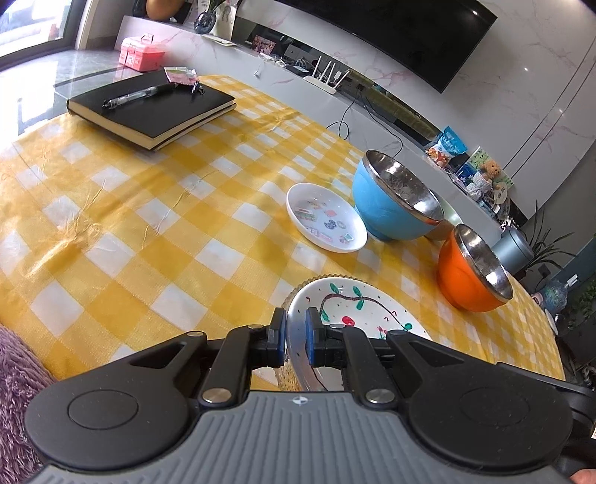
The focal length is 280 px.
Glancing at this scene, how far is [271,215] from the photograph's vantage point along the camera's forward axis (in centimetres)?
24.8

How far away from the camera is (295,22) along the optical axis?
4.073 feet

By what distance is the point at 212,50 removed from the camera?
1.241m

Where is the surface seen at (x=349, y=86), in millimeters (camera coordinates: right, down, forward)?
(297, -943, 1401)

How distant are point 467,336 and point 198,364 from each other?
0.324 m

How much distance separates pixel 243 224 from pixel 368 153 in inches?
7.06

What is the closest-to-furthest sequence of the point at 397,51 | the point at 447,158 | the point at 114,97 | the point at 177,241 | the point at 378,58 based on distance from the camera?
the point at 177,241 < the point at 114,97 < the point at 397,51 < the point at 378,58 < the point at 447,158

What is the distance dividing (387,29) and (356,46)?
224mm

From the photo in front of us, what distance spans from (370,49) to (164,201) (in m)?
1.601

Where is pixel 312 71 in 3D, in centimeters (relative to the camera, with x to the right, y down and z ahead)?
(8.0, -102.4, 137.3)

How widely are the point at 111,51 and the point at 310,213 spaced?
2.112 meters

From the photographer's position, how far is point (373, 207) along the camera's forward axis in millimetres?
283

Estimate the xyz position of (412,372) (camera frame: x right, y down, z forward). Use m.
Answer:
(0.033, 0.036, 0.071)

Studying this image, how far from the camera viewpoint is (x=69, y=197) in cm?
15.2

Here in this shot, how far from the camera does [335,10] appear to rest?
42.66 inches

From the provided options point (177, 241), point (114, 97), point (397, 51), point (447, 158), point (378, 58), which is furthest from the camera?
point (447, 158)

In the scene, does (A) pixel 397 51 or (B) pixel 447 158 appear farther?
(B) pixel 447 158

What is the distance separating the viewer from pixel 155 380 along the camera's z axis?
0.197 feet

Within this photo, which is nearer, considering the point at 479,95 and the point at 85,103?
the point at 85,103

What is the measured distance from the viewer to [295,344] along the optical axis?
0.450ft

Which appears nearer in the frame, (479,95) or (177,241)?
(177,241)

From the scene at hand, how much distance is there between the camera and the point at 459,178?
1.502 m

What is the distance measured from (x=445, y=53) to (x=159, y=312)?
65.35 inches
